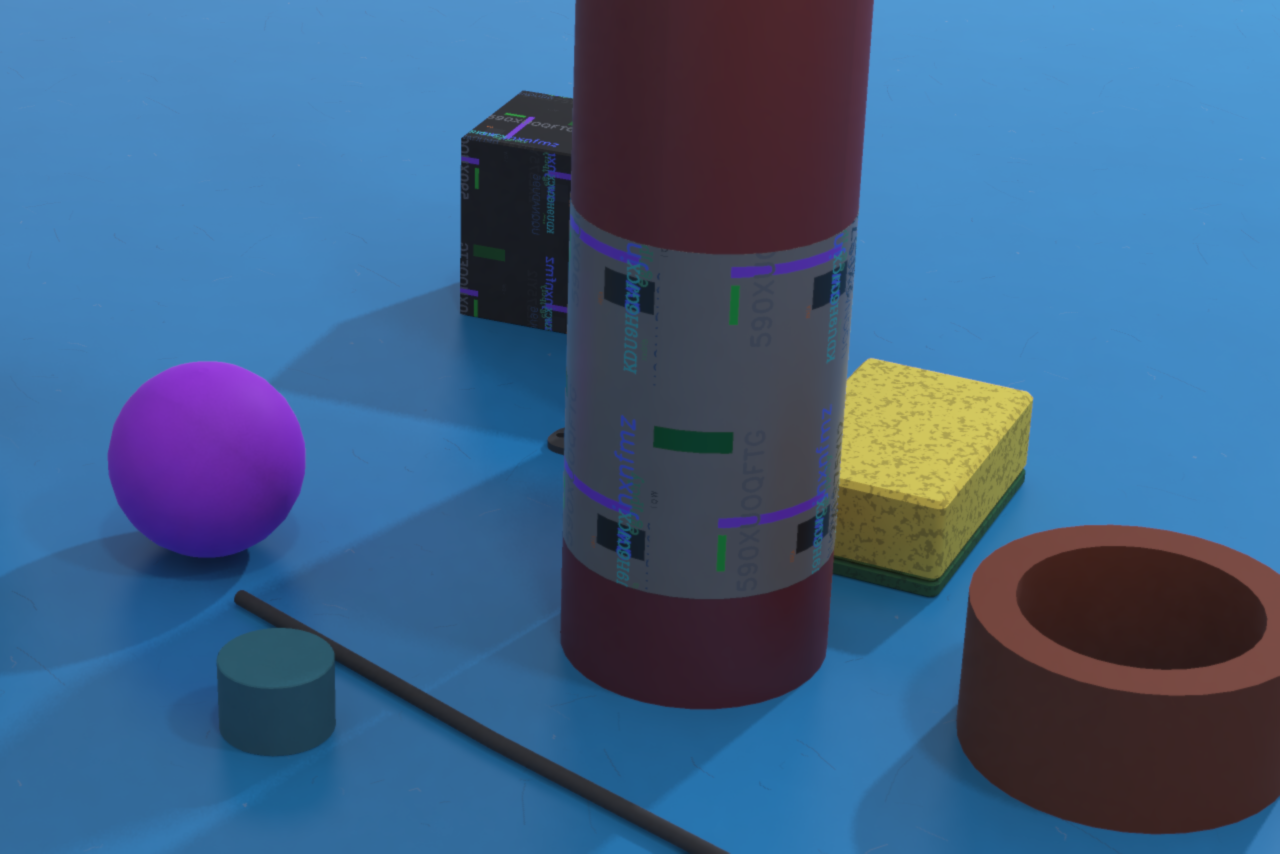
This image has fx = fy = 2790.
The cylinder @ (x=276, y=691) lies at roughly 84 centimetres from the camera.
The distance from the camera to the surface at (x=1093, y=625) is 90 centimetres.
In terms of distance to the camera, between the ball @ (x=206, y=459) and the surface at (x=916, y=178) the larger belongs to the surface at (x=916, y=178).
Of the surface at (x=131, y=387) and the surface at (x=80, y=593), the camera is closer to the surface at (x=80, y=593).
